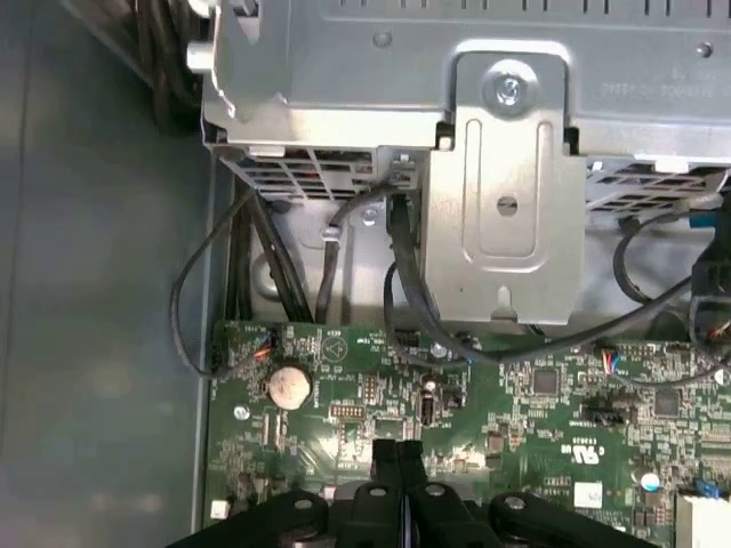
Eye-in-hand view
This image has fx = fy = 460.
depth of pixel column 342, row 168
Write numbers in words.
Seventeen centimetres.

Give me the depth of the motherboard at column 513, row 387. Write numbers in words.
Twenty-two centimetres.

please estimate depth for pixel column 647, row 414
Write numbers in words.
Twenty-one centimetres.

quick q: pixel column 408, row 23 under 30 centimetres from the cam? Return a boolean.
True

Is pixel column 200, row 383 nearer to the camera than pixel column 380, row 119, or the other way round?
Pixel column 380, row 119.

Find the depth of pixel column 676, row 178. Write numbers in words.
Sixteen centimetres.

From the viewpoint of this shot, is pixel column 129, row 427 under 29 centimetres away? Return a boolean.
True

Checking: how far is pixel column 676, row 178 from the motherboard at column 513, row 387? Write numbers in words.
Eleven centimetres.

